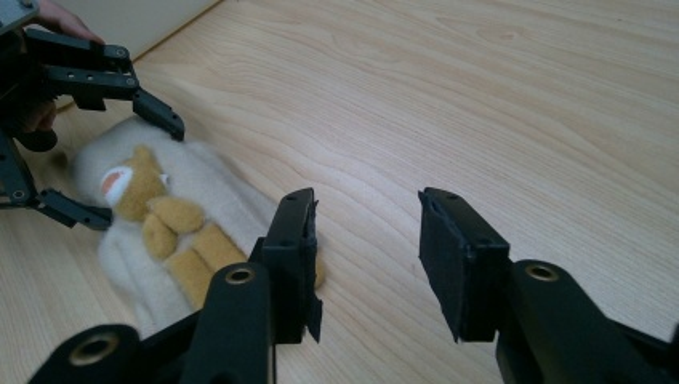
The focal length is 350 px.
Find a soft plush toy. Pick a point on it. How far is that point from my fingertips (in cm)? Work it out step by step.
Where the fingertips would meet: at (366, 212), depth ≈ 11.2 cm
Soft plush toy: at (191, 216), depth ≈ 19.2 cm
Ahead = object depth - fingertip depth = 19.2 - 11.2 = 8.0 cm
Right of the fingertips ≈ -9.0 cm
Down from the fingertips ≈ 0.7 cm
Distance = √(ahead² + right² + down²) = √(8.0² + (-9.0)² + 0.7²) = 12.1 cm
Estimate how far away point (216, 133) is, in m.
0.276
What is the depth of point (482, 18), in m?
0.290
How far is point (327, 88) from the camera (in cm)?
27.9
